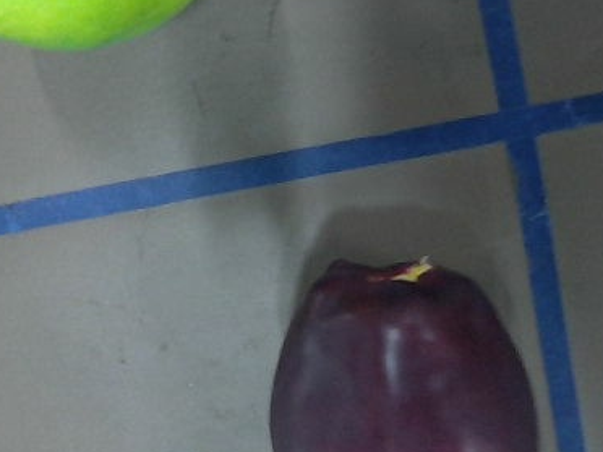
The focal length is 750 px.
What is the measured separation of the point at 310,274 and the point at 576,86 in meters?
0.107

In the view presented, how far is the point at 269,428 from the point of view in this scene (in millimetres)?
245

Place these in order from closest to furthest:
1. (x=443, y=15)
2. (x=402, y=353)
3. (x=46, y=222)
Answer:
(x=402, y=353)
(x=443, y=15)
(x=46, y=222)

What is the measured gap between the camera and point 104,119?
0.247 m

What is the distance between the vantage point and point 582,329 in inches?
9.97

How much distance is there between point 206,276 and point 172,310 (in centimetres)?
1.7

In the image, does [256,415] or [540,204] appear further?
[256,415]

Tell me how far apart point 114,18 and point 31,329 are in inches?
4.83

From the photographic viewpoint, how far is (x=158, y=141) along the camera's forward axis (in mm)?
248

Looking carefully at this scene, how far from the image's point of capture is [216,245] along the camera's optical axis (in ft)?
0.835

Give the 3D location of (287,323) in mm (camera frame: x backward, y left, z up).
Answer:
(-259, 5, -33)

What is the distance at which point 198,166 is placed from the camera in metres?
0.249

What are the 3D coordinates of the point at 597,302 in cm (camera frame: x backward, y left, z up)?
(-25.1, -10.1, -2.6)

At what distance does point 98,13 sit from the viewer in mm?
184

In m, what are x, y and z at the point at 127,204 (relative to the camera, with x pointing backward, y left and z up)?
(-0.253, 0.057, 0.007)

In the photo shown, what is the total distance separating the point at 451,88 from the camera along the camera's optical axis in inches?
9.39

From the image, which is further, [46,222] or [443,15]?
[46,222]

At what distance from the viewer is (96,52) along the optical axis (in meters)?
0.243

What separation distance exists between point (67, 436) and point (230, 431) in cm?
5.6

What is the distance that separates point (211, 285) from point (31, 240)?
6.0 centimetres

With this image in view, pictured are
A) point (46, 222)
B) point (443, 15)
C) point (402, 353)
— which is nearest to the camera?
point (402, 353)

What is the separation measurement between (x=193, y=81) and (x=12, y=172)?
0.066 m

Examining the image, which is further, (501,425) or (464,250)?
(464,250)
